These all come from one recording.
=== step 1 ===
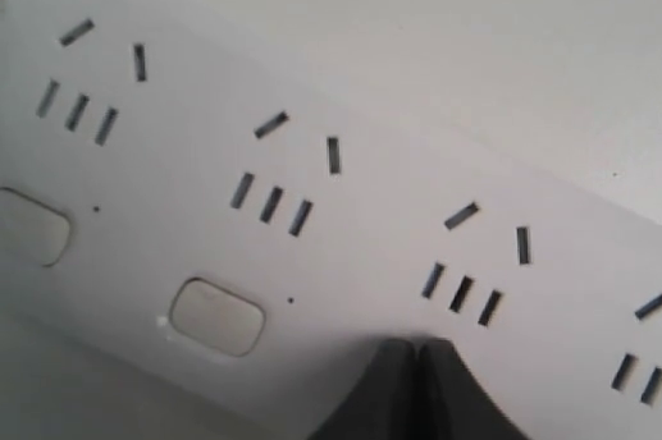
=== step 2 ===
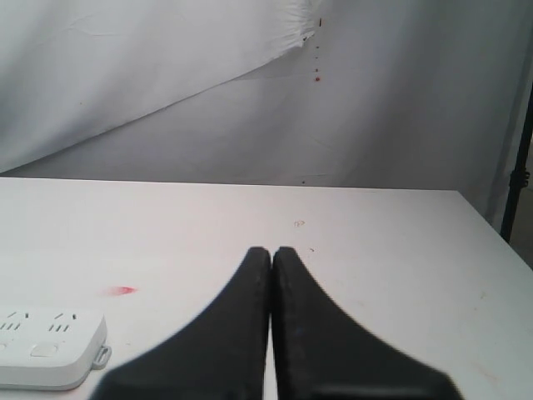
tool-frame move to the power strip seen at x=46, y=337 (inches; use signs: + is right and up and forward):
[-7.2, -6.6, +7.1]
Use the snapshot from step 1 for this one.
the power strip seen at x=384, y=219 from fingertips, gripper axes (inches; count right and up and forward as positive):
[-0.2, +1.3, +0.8]
